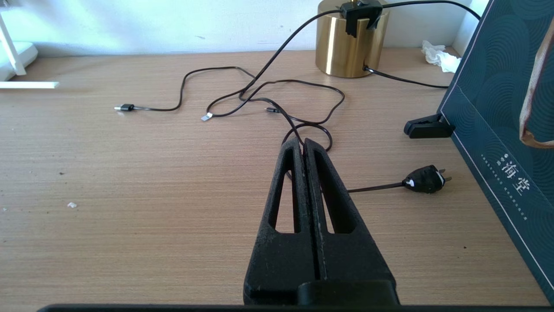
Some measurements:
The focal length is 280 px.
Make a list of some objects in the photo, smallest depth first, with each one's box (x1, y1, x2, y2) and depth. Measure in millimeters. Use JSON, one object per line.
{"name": "black power plug", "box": [402, 165, 451, 194], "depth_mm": 334}
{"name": "black clip", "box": [404, 114, 455, 138], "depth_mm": 391}
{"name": "gold metal lamp base", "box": [316, 0, 389, 78], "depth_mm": 479}
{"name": "crumpled white tissue", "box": [421, 40, 461, 73], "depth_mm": 520}

